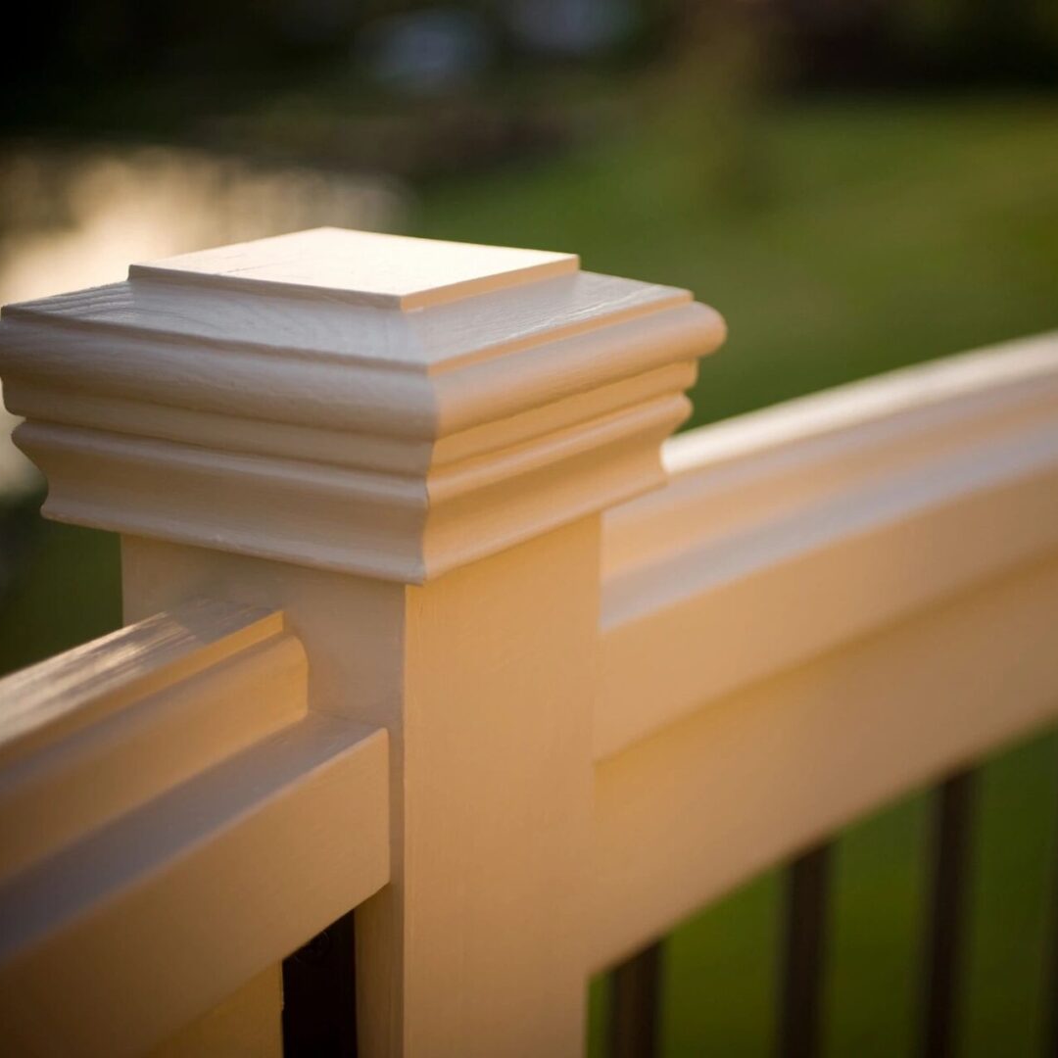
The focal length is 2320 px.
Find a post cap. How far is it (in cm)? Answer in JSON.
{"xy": [346, 394], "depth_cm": 70.4}
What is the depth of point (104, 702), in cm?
68.4
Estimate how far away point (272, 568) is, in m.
0.77
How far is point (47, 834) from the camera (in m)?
0.67
